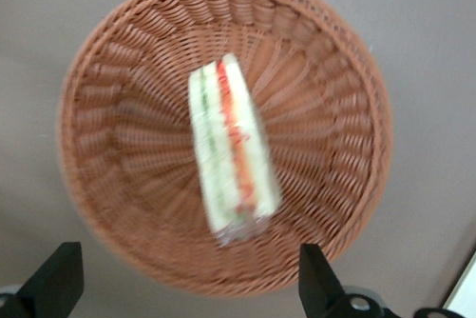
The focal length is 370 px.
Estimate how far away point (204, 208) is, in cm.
37.9
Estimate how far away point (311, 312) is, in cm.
12.7
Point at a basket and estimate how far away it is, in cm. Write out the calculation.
Position in the image: (114, 69)
Edge pixels: (59, 132), (391, 132)
Span in pixels = 391 - 59 = 332 px
True span ≈ 28.7 cm
Distance = focal length × true span / span in pixels = 370 × 28.7 / 332 = 32.0 cm
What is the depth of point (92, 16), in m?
0.359
